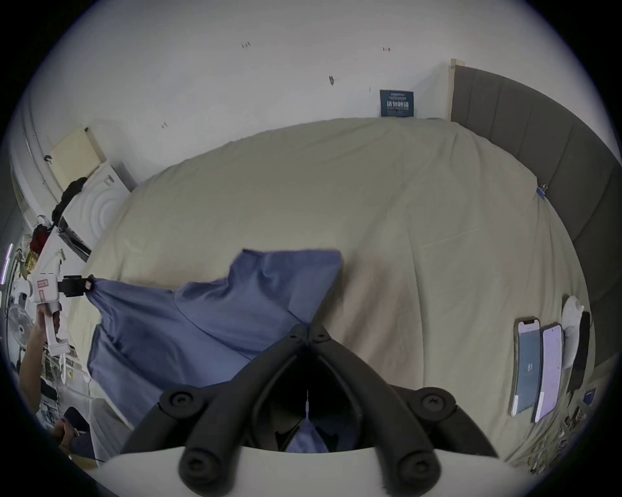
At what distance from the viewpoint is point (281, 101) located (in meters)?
0.703

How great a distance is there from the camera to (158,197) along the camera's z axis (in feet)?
1.915

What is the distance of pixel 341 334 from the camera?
0.201 m

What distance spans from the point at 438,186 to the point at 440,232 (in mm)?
126

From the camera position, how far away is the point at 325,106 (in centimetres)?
72.0

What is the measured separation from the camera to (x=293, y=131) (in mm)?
653

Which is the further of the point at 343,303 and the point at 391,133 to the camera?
the point at 391,133

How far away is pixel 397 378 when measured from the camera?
0.158 meters

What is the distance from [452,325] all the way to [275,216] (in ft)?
1.090

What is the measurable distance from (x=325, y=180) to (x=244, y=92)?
768 millimetres

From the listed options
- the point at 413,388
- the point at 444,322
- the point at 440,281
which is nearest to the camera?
the point at 413,388

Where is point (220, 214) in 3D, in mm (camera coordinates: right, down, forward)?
(-205, -78, 382)

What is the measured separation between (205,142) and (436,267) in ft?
3.972

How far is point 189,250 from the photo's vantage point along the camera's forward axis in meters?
0.335

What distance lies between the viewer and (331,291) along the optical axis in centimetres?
23.5

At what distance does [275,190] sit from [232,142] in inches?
24.77

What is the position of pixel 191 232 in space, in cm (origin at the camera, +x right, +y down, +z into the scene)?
(-27.7, -3.8, 36.8)

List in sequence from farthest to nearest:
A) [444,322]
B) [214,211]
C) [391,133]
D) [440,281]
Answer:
1. [391,133]
2. [214,211]
3. [440,281]
4. [444,322]

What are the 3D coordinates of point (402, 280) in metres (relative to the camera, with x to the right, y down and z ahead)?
(0.121, 0.041, 0.223)

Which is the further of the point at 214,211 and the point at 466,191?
the point at 214,211

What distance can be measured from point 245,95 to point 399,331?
1070 millimetres

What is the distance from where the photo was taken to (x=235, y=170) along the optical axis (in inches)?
20.40

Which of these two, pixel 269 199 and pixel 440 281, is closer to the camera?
pixel 440 281
